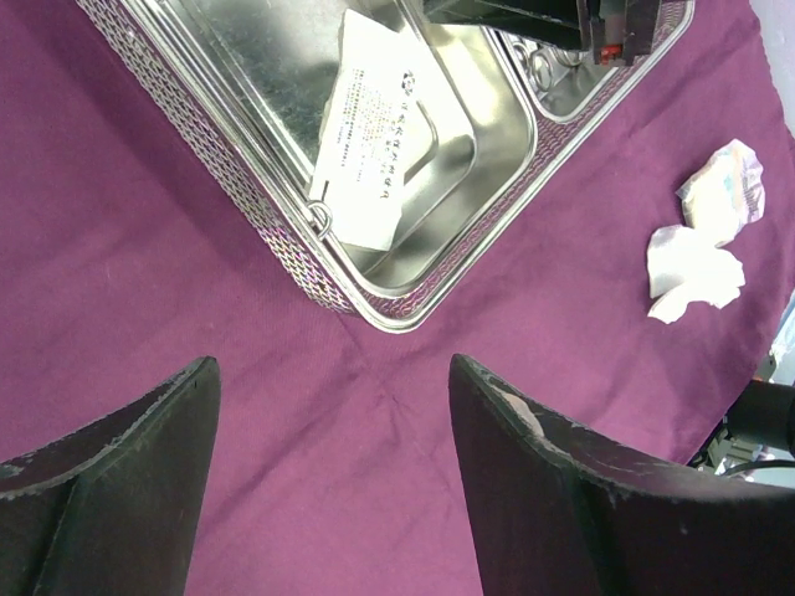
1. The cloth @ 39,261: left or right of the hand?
Left.
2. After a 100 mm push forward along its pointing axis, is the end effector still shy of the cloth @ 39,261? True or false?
False.
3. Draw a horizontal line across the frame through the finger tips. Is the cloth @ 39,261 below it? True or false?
False.
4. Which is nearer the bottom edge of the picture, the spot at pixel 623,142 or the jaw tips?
The jaw tips.
